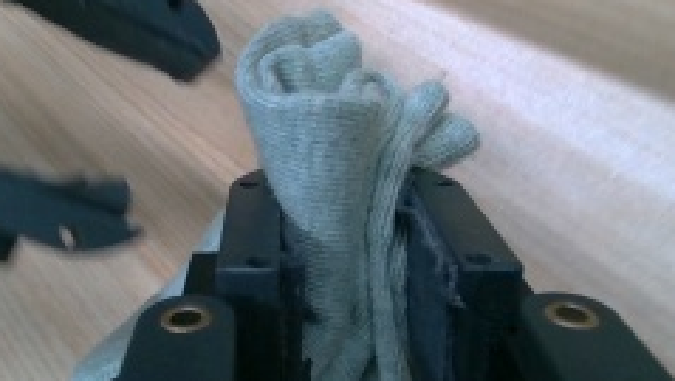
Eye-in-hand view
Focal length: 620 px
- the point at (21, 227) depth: 9.4 centimetres
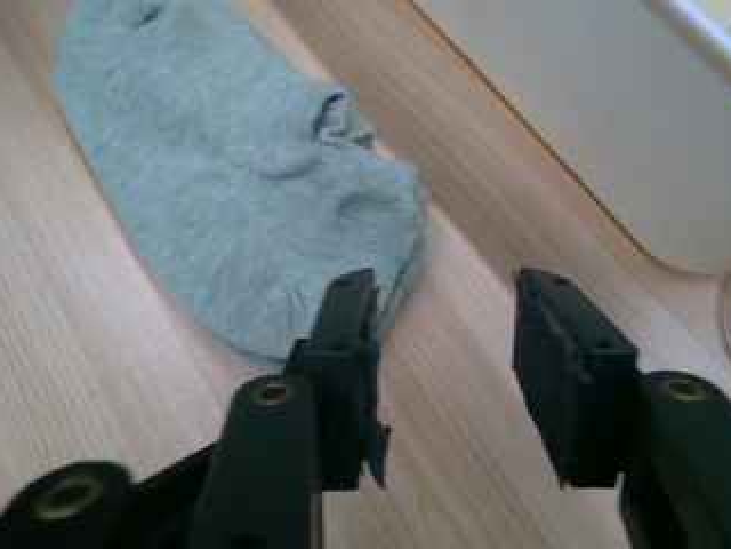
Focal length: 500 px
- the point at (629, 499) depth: 6.7 centimetres
